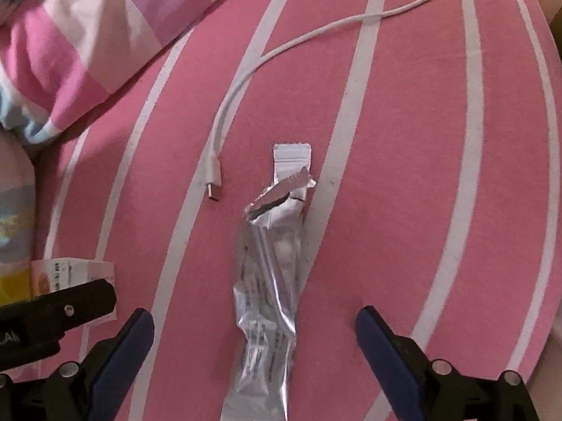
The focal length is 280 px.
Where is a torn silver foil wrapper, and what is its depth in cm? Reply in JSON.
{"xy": [267, 252], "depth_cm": 12.0}
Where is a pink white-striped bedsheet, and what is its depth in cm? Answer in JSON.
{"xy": [435, 118], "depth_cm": 11.1}
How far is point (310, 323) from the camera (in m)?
0.124
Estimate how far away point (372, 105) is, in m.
0.121
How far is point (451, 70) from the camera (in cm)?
10.8
